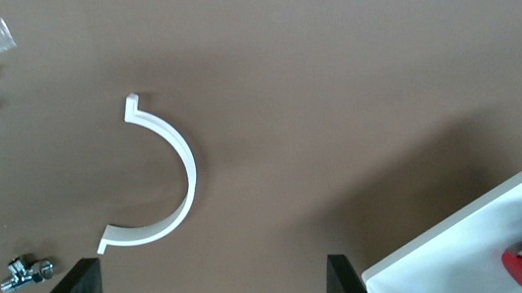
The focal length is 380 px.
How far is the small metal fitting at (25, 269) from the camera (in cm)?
46.8
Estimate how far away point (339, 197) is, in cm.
46.2
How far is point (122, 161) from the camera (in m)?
0.438
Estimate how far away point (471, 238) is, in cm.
30.9
